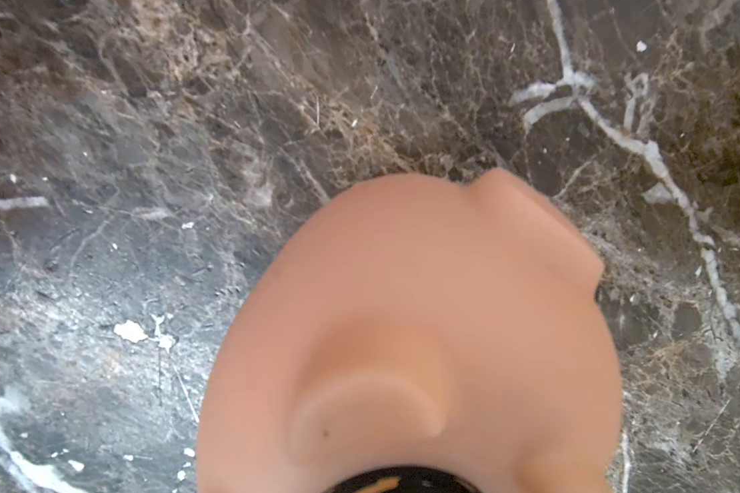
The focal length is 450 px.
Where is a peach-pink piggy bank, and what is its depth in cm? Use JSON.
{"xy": [419, 344], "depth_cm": 7.9}
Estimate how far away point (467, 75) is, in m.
0.167
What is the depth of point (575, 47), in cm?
17.2
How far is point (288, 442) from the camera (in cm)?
8.0
